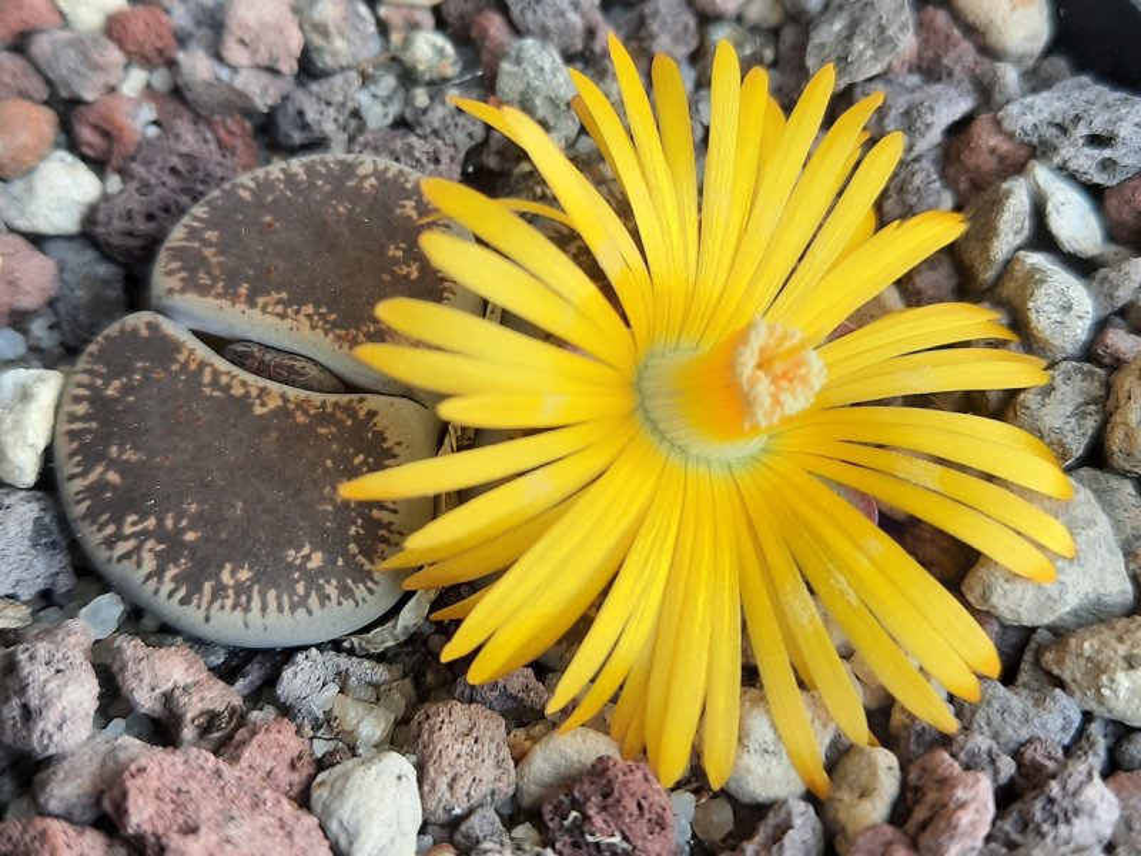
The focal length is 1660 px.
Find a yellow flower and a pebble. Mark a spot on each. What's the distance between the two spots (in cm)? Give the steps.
Yellow flower: pixel (712, 428), depth: about 9.3 cm
Pebble: pixel (1074, 577), depth: about 9.6 cm
Offset in the image plane: about 2.3 cm
Depth offset = 9.6 - 9.3 = 0.3 cm
Distance = sqrt(offset in the image plane^2 + depth offset^2) = sqrt(2.3^2 + 0.3^2) = 2.3 cm
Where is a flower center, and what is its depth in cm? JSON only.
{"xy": [729, 390], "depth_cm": 9.1}
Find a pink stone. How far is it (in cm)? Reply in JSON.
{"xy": [177, 691], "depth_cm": 9.2}
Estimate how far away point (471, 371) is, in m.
0.081
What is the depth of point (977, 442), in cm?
9.5
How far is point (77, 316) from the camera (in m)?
0.107
